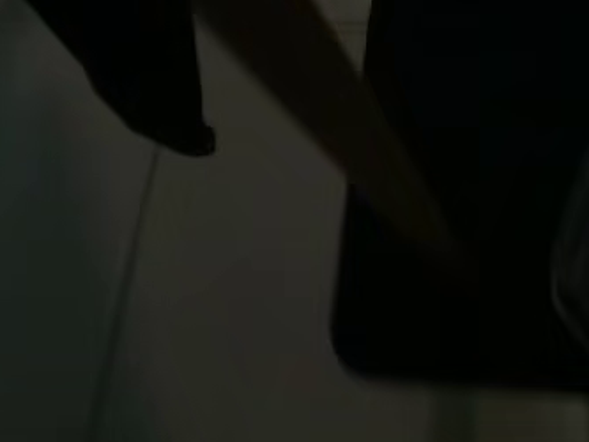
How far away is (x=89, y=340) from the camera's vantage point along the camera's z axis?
0.66 meters

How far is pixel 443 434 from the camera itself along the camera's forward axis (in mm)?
539

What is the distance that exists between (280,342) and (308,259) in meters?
0.08

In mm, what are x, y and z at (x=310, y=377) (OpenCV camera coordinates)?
(14, 131, 588)

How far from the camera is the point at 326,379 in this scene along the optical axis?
58.3cm

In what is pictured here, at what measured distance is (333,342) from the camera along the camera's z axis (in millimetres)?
591

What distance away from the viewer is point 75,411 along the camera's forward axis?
0.64m

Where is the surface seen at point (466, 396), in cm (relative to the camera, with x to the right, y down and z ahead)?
(13.6, 13.9, 54.3)

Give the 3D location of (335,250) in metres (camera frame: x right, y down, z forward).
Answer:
(0.036, 0.025, 0.613)

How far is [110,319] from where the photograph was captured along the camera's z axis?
660 millimetres

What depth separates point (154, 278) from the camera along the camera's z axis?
66.0 centimetres

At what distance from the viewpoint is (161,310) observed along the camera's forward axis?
64.8 cm

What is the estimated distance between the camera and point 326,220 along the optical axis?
24.36 inches
